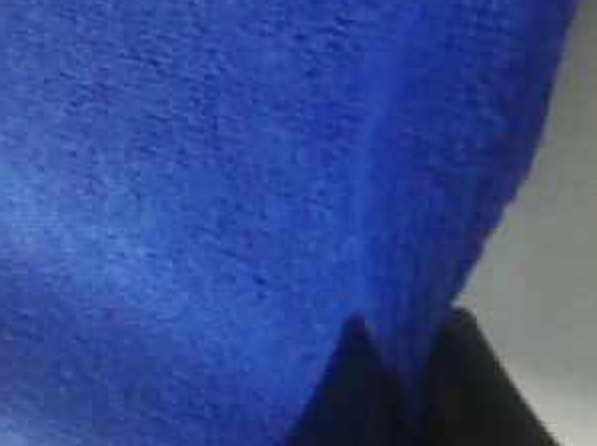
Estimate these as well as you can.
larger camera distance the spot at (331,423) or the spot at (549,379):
The spot at (549,379).
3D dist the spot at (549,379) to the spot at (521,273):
18 millimeters.
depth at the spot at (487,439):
89 millimeters.
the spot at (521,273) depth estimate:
135 millimeters.
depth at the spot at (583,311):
132 millimeters.
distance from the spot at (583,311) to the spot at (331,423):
53 millimeters.
